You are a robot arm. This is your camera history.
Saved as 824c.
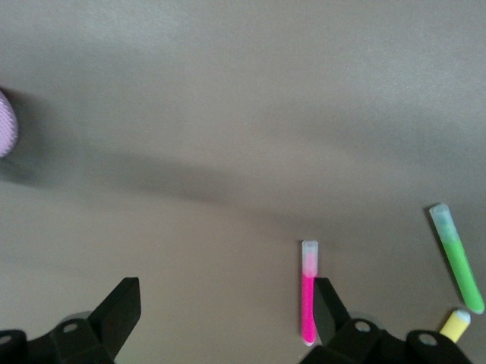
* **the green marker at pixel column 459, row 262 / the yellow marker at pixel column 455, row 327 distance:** 8.2 centimetres.
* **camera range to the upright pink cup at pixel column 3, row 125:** 26.1 centimetres.
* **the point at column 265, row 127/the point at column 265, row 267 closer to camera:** The point at column 265, row 127.
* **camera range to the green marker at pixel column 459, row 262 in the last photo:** 28.4 centimetres.
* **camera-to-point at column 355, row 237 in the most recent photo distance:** 29.1 centimetres.
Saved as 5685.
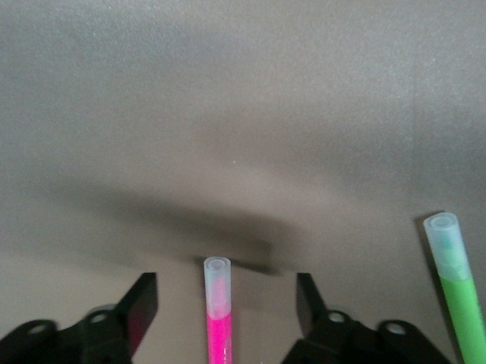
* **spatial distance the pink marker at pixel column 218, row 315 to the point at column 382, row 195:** 11.8 centimetres.
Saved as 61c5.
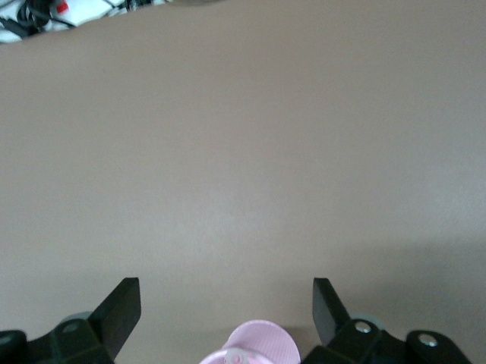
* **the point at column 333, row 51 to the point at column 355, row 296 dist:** 28.6 centimetres.
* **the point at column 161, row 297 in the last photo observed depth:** 35.0 centimetres.
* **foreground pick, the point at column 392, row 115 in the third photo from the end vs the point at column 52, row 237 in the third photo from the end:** The point at column 392, row 115 in the third photo from the end.
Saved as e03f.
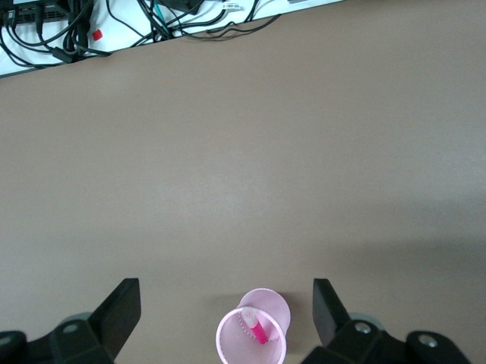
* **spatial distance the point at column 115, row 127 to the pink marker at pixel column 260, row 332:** 43.5 centimetres.
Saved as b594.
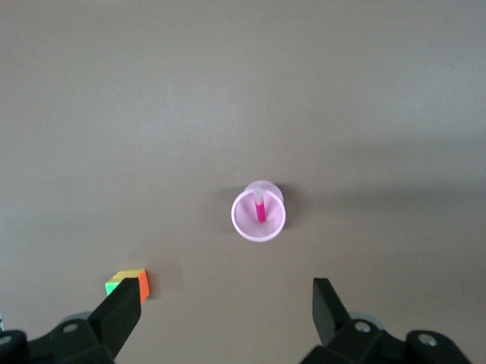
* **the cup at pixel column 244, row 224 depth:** 54.3 centimetres.
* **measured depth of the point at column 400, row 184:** 54.7 centimetres.
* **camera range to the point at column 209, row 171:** 58.9 centimetres.
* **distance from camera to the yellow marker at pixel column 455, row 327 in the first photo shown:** 31.0 centimetres.
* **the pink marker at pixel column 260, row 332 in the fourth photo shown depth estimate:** 42.1 centimetres.
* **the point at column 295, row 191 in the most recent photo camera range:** 57.4 centimetres.
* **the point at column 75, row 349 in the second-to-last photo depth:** 9.0 centimetres.
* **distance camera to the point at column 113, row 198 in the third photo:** 39.0 centimetres.
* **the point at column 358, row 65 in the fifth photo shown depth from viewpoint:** 52.2 centimetres.
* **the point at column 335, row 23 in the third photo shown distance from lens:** 36.6 centimetres.
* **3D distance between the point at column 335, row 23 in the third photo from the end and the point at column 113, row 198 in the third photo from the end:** 36.4 centimetres.
